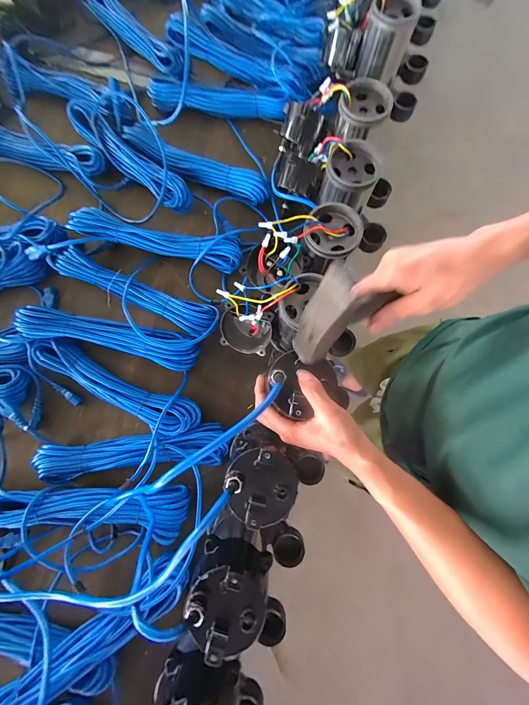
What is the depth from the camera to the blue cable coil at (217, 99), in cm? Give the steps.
Edges: (147, 93), (286, 108)
Actual size across the view ≈ 32.9 cm
Size in pixels = √((286 − 147)² + (108 − 93)²) = 140 px
Focal length ≈ 290 px
Distance = focal length × actual size ÷ size in pixels = 290 × 32.9 ÷ 140 = 68.2 cm
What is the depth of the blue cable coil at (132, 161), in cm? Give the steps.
Edges: (67, 105), (191, 208)
Actual size across the view ≈ 35.5 cm
Size in pixels = √((191 − 67)² + (208 − 105)²) = 161 px
Distance = focal length × actual size ÷ size in pixels = 290 × 35.5 ÷ 161 = 63.9 cm
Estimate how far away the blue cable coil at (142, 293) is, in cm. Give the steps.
Edges: (46, 257), (213, 329)
Actual size across the view ≈ 37.4 cm
Size in pixels = √((213 − 46)² + (329 − 257)²) = 182 px
Distance = focal length × actual size ÷ size in pixels = 290 × 37.4 ÷ 182 = 59.6 cm
